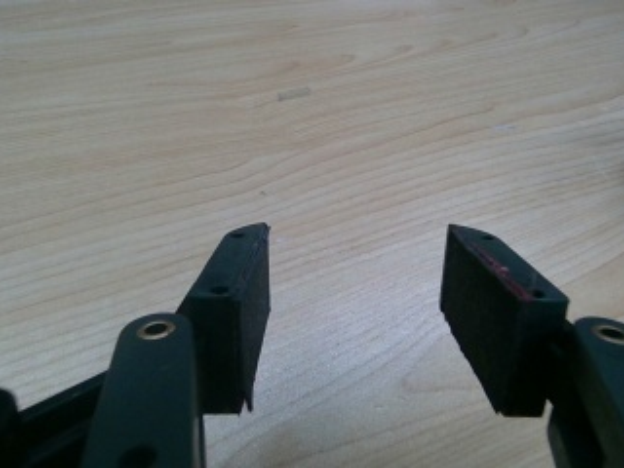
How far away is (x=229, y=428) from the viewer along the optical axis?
123mm

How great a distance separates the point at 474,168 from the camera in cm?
21.6

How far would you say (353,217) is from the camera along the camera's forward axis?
187 mm

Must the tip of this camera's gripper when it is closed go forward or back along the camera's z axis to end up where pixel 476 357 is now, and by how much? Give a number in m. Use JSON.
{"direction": "back", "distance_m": 0.026}

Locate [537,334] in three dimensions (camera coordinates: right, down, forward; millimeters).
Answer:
(38, 17, 70)

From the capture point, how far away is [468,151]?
22.6 cm

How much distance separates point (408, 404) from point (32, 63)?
29.7 cm

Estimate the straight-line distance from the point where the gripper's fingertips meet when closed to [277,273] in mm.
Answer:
57

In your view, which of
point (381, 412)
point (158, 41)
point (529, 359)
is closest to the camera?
point (529, 359)

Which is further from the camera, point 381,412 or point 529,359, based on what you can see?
point 381,412

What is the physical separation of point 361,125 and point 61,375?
0.183m

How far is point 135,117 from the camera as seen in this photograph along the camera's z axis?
0.231 metres

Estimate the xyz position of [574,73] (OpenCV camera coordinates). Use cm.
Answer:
(18.8, -11.5, 29.9)

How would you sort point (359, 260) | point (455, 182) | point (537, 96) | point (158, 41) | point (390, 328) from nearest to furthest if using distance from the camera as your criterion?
point (390, 328) → point (359, 260) → point (455, 182) → point (537, 96) → point (158, 41)

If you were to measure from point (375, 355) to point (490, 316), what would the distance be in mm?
68

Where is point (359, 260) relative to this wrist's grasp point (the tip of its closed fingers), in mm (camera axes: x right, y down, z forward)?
(8, 4, 57)

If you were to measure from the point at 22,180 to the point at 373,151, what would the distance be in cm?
16.8

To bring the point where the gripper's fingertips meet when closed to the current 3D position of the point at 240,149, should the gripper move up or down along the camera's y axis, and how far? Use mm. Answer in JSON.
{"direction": "up", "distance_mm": 50}

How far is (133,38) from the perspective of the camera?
0.300 meters

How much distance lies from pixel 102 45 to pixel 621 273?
32.9cm

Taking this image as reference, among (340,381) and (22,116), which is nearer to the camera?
(340,381)

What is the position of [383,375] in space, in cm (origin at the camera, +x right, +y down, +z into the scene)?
(2.3, 4.6, 13.7)

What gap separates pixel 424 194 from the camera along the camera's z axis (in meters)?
0.200

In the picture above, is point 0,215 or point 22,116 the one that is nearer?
point 0,215

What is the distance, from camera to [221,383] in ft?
0.241

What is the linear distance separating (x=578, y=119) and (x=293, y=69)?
0.592ft

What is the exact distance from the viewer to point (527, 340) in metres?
0.071
